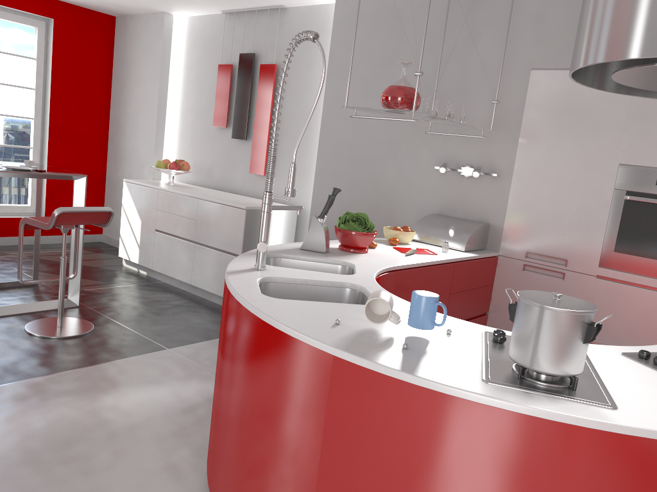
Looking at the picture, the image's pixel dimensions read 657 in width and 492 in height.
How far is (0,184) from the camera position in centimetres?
598

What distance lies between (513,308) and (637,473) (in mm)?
446

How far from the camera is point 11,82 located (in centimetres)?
587

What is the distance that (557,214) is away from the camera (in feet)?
11.2

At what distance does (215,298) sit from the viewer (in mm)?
4866

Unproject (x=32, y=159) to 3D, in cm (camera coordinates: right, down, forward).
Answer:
(-321, -94, 616)

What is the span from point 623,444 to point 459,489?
37cm

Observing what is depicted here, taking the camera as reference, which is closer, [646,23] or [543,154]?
[646,23]

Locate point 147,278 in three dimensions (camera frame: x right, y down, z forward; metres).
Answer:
(-1.71, 0.31, 5.38)

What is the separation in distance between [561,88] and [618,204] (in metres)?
0.77

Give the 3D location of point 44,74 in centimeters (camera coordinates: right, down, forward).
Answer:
(-305, -184, 611)

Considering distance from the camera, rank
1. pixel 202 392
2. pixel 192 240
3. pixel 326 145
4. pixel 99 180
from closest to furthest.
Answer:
pixel 202 392 → pixel 326 145 → pixel 192 240 → pixel 99 180

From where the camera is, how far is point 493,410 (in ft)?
4.16

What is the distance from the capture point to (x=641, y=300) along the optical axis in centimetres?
316

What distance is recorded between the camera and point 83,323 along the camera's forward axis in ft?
12.9

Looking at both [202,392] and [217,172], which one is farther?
[217,172]

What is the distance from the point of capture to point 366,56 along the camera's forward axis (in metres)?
4.27

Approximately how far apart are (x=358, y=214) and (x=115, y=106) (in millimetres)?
4583

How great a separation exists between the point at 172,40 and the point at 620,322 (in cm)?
515

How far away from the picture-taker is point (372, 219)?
169 inches

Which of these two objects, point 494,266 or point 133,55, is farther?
point 133,55

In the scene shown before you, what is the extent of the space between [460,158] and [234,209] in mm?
1840

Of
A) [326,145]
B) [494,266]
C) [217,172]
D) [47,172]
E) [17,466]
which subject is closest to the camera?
[17,466]
